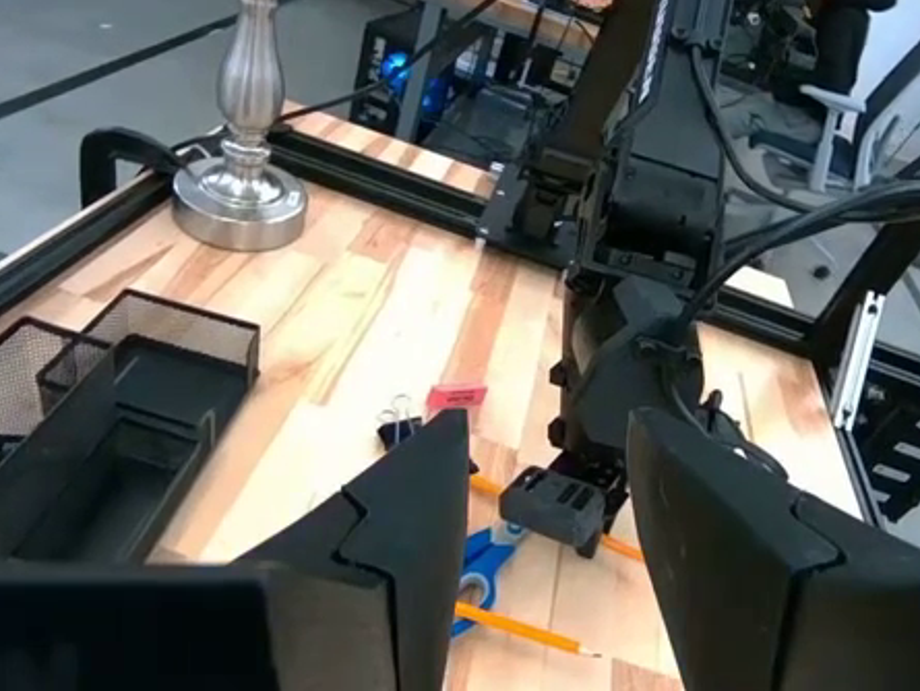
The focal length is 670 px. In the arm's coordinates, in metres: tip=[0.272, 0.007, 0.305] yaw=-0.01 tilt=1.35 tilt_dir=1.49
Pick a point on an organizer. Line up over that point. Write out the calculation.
Organizer: at (40, 462)
Where the gripper would land: below the image
Error right in the image ≈ -0.183 m
Error up in the image ≈ 0.169 m
Image right, in the arm's axes = (cos(yaw), sin(yaw)) = (cos(-0.01), sin(-0.01)) = (1.000, -0.010)
Image up, in the arm's axes = (-sin(yaw), cos(yaw)) = (0.010, 1.000)
Move = error right · image right + error up · image up = -0.183 · (1.000, -0.010) + 0.169 · (0.010, 1.000) = (-0.181, 0.171) m
Target = tip + move = (0.272, 0.007) + (-0.181, 0.171) = (0.091, 0.178) m
Length of the move = √((-0.181)² + 0.171²) = 0.249 m
Lined up before the move (within 0.02 m)? 0.249 ≥ 0.02, so no
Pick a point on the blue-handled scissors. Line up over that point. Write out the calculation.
Blue-handled scissors: at (491, 547)
Where the gripper would land: below the image
Error right in the image ≈ 0.080 m
Error up in the image ≈ 0.216 m
Image right, in the arm's axes = (cos(yaw), sin(yaw)) = (cos(-0.01), sin(-0.01)) = (1.000, -0.010)
Image up, in the arm's axes = (-sin(yaw), cos(yaw)) = (0.010, 1.000)
Move = error right · image right + error up · image up = 0.080 · (1.000, -0.010) + 0.216 · (0.010, 1.000) = (0.082, 0.215) m
Target = tip + move = (0.272, 0.007) + (0.082, 0.215) = (0.354, 0.222) m
Length of the move = √(0.082² + 0.215²) = 0.230 m
Lined up before the move (within 0.02 m)? 0.230 ≥ 0.02, so no
